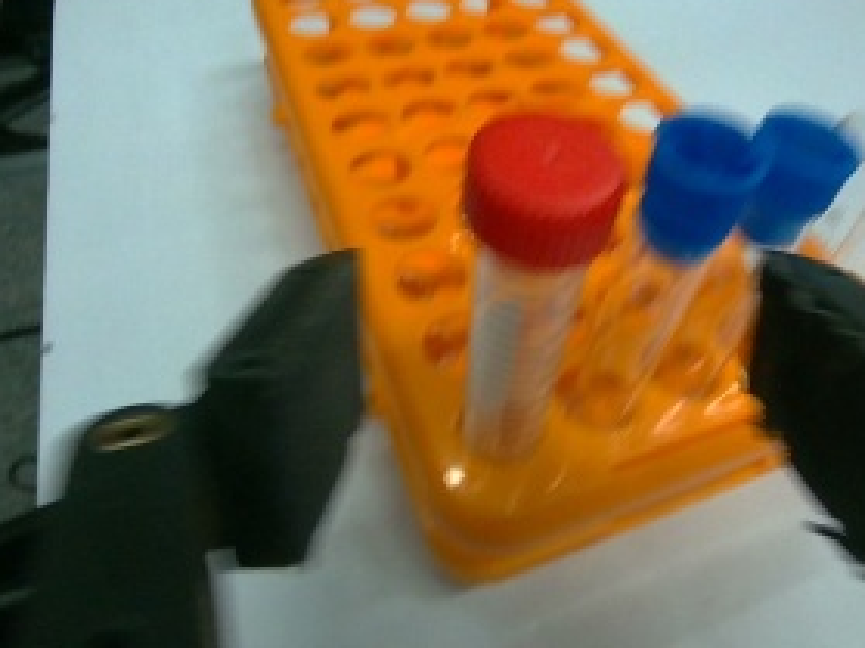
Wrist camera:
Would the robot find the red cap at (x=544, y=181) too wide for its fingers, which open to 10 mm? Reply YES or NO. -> YES
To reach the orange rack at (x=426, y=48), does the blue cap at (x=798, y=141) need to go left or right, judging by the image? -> left
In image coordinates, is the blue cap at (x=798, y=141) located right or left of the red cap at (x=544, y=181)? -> right
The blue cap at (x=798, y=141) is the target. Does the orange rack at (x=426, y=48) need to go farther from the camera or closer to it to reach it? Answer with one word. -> closer
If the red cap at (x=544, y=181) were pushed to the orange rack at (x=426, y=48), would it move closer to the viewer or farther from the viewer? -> farther
